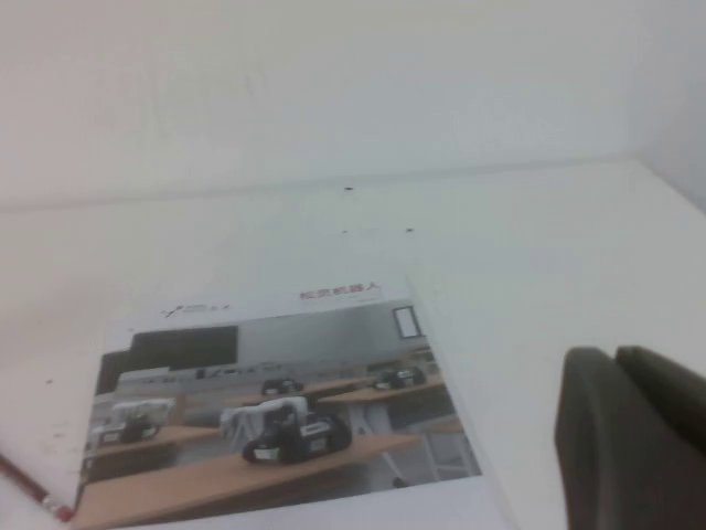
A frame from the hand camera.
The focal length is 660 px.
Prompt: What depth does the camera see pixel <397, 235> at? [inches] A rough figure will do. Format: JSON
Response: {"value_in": 25}

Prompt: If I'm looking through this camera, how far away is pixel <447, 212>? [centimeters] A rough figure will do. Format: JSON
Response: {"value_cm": 68}

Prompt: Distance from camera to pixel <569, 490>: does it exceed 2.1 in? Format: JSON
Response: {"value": true}

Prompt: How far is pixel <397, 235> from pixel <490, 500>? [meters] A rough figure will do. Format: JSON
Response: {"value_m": 0.33}

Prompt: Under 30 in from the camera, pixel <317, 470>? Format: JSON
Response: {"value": true}

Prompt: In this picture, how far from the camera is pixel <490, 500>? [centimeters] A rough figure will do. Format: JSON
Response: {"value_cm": 34}

